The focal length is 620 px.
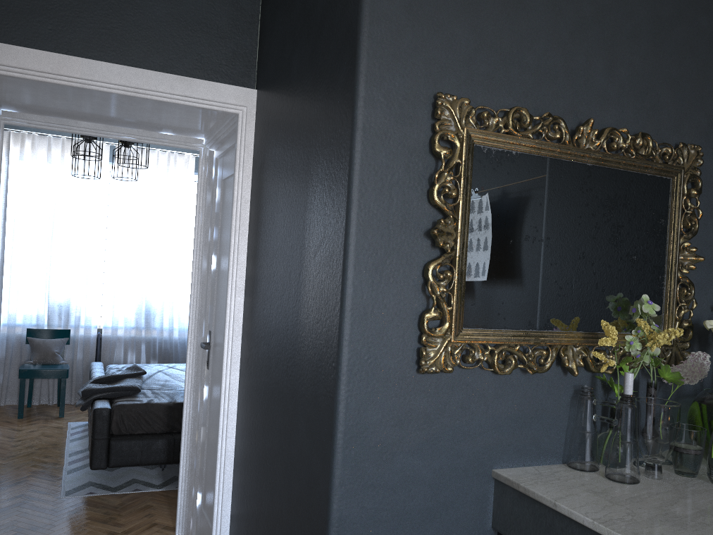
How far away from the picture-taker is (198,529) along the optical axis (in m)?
3.36

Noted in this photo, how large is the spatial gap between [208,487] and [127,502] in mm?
1061

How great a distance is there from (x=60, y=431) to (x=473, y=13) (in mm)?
5214

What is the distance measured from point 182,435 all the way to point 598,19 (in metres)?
2.89

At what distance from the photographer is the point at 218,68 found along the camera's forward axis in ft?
8.62

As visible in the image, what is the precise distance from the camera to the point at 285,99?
7.38 ft

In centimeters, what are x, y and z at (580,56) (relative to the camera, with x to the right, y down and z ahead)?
(69, -65, 194)

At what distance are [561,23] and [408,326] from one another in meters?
1.04

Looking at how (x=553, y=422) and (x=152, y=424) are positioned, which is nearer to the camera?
(x=553, y=422)

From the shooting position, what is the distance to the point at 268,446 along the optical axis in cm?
218

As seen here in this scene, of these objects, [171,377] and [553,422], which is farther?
[171,377]

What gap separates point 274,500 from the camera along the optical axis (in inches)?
81.6

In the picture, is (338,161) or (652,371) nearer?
(338,161)

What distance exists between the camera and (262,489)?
2211mm

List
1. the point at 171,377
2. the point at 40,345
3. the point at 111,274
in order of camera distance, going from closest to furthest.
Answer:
the point at 171,377, the point at 40,345, the point at 111,274

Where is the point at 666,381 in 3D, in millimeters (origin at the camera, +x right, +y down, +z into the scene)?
(1030, 379, 2065)

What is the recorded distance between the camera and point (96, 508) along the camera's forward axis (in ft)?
12.5

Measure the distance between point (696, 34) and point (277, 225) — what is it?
158cm

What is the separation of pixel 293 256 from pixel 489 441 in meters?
0.84

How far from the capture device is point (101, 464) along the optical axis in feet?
13.3

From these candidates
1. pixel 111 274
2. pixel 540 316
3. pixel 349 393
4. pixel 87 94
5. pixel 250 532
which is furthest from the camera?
pixel 111 274

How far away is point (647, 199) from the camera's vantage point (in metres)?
2.03

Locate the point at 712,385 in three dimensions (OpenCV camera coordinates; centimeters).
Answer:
(126, 42, 220)
